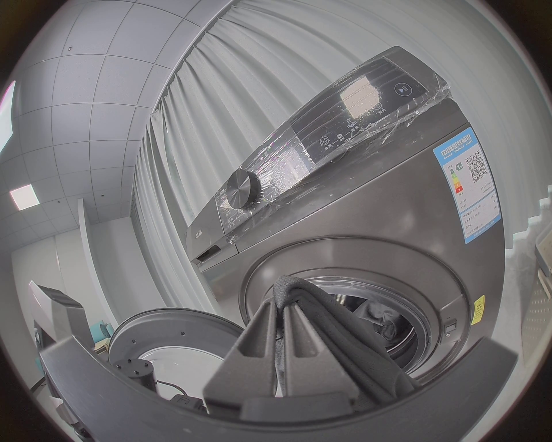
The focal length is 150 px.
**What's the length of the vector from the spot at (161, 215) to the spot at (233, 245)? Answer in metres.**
Around 1.702 m

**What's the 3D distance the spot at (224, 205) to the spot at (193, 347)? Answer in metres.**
Around 0.325 m

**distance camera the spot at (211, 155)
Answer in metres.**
Around 1.007 m

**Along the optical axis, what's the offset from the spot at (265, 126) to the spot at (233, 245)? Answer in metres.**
Around -0.524 m

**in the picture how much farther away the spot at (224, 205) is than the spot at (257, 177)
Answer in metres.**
Around 0.051 m

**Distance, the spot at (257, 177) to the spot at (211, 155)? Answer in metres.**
Around 1.010 m

